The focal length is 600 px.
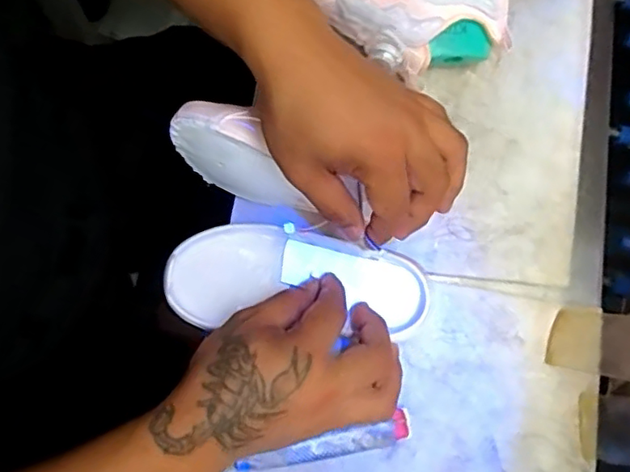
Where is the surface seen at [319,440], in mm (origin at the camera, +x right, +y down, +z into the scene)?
(3, 142, 421)

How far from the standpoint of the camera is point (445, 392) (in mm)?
453

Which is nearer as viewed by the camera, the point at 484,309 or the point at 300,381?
the point at 300,381

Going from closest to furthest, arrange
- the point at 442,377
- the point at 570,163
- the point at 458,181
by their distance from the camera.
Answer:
the point at 458,181 → the point at 442,377 → the point at 570,163

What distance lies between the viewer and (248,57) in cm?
35.2

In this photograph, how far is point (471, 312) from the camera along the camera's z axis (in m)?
0.465

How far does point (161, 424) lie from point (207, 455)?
0.111 feet

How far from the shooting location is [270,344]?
1.186 feet

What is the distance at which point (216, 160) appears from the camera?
428 mm

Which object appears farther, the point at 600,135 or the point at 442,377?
the point at 600,135

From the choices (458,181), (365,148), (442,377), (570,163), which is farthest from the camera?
(570,163)

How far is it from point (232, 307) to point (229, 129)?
4.92 inches

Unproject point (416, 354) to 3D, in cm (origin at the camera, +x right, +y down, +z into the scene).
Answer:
(7.5, 8.8, 45.4)

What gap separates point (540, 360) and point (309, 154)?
9.82 inches

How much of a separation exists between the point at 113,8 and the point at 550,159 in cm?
83.7

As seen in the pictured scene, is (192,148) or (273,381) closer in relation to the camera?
(273,381)

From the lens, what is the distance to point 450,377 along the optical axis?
455 mm

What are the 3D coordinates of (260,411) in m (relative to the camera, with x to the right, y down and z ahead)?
(-0.032, 0.104, 0.356)

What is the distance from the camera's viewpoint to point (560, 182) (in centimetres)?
49.3

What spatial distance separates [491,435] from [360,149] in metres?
0.247

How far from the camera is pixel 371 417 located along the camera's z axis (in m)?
0.399

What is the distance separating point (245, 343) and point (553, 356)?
0.242 meters

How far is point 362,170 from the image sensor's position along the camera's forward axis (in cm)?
34.5
